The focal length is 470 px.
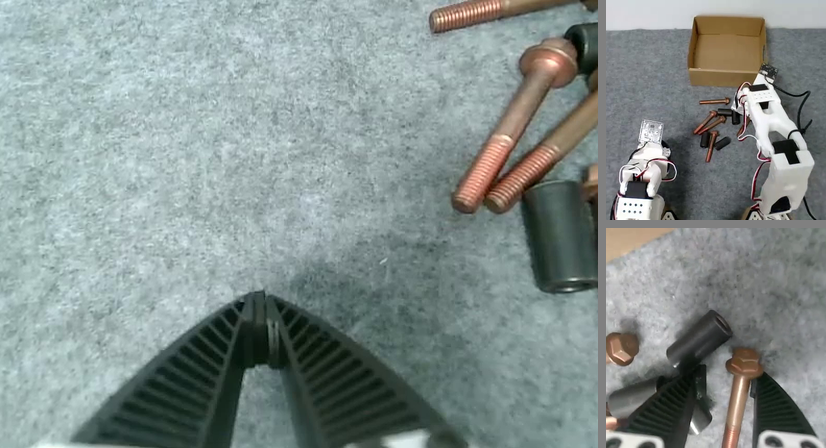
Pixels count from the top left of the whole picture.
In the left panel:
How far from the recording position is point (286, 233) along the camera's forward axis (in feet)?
0.566

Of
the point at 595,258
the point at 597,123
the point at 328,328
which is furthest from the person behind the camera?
the point at 597,123

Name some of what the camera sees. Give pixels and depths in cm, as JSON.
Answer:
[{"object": "bolts", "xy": [506, 126], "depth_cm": 17.1}]

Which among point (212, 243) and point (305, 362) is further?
point (212, 243)

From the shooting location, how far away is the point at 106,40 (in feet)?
0.698

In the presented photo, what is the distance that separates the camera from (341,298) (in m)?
0.162

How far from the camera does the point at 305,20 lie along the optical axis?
0.210 metres

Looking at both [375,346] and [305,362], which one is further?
[375,346]

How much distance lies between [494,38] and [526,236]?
8.8cm

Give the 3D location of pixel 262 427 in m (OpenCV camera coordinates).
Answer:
(-0.012, 0.064, 0.148)

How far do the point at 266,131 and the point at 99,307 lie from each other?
91 mm

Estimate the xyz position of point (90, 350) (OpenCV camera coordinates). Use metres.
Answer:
(-0.071, 0.043, 0.161)

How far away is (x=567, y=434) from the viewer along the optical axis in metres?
0.142

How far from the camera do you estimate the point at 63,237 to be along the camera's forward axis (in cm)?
17.8

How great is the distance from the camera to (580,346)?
15.2 cm

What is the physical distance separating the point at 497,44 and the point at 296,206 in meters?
0.110

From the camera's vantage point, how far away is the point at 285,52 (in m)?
0.204

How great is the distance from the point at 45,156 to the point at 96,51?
55mm
